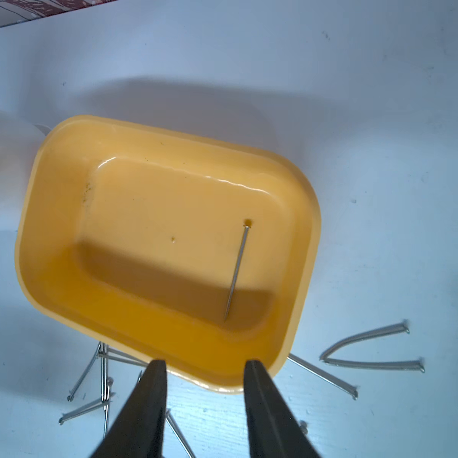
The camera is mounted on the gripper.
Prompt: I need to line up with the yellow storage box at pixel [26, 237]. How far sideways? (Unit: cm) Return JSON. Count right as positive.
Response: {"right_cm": -15.6}

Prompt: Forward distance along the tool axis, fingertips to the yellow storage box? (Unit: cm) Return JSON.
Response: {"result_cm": 13.2}

